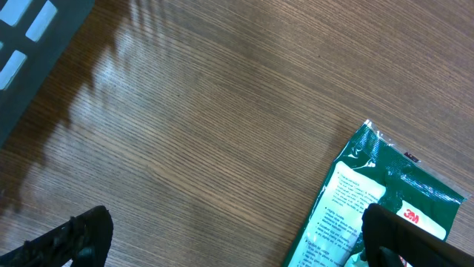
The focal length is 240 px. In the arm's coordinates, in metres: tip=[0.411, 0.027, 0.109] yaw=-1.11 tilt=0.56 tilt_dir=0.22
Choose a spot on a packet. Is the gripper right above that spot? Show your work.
Packet: at (378, 174)
Going straight down, the gripper lands at: (216, 183)
Gap right in the image ≈ 0.152 m
Gap up in the image ≈ 0.008 m
Image right, in the arm's axes = (cos(yaw), sin(yaw)) = (cos(-1.11), sin(-1.11)) = (0.445, -0.896)
Image up, in the arm's axes = (-sin(yaw), cos(yaw)) = (0.896, 0.445)
Move = gap right * image right + gap up * image up = 0.152 * (0.445, -0.896) + 0.008 * (0.896, 0.445) = (0.075, -0.133) m
New position = tip + move = (0.411, 0.027) + (0.075, -0.133) = (0.486, -0.106) m
Distance to move = sqrt(0.075^2 + (-0.133)^2) = 0.153 m
Lined up (within 0.02 m)? 0.153 >= 0.02, so no
